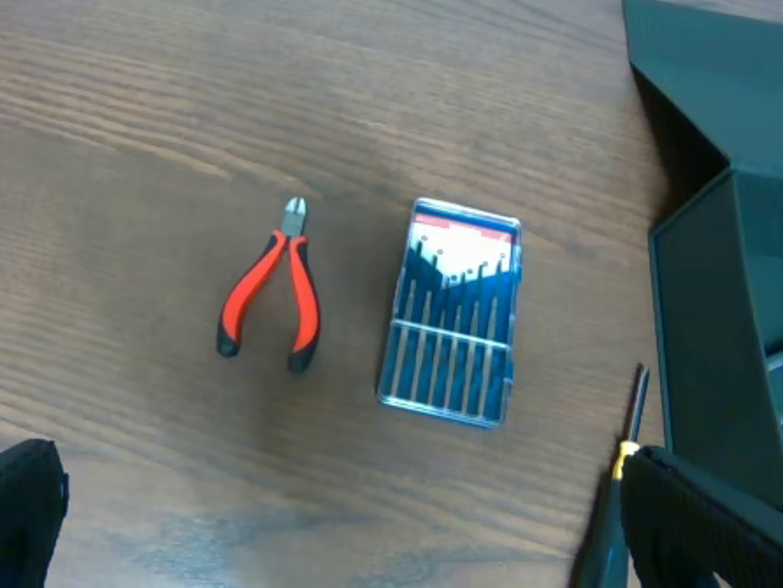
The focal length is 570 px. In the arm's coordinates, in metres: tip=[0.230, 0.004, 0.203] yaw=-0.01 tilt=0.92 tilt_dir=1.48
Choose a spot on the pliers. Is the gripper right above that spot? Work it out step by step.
Pliers: at (288, 239)
Spot straight below the gripper: (296, 525)
Gap right in the image ~ -0.012 m
Gap up in the image ~ 0.160 m
Image right, in the arm's axes = (cos(yaw), sin(yaw)) = (cos(-0.01), sin(-0.01)) = (1.000, -0.010)
Image up, in the arm's axes = (-sin(yaw), cos(yaw)) = (0.010, 1.000)
Move = gap right * image right + gap up * image up = -0.012 * (1.000, -0.010) + 0.160 * (0.010, 1.000) = (-0.010, 0.160) m
Target = tip + move = (0.230, 0.004) + (-0.010, 0.160) = (0.220, 0.164) m
Length of the move = sqrt((-0.010)**2 + 0.160**2) = 0.160 m
Lined up (within 0.02 m)? 0.160 >= 0.02, so no
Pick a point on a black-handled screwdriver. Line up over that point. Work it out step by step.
Black-handled screwdriver: at (604, 555)
Spot straight below the gripper: (296, 525)
Gap right in the image ~ 0.157 m
Gap up in the image ~ -0.012 m
Image right, in the arm's axes = (cos(yaw), sin(yaw)) = (cos(-0.01), sin(-0.01)) = (1.000, -0.010)
Image up, in the arm's axes = (-sin(yaw), cos(yaw)) = (0.010, 1.000)
Move = gap right * image right + gap up * image up = 0.157 * (1.000, -0.010) + (-0.012) * (0.010, 1.000) = (0.157, -0.014) m
Target = tip + move = (0.230, 0.004) + (0.157, -0.014) = (0.387, -0.010) m
Length of the move = sqrt(0.157**2 + (-0.014)**2) = 0.158 m
Lined up before moving (within 0.02 m)? 0.158 >= 0.02, so no
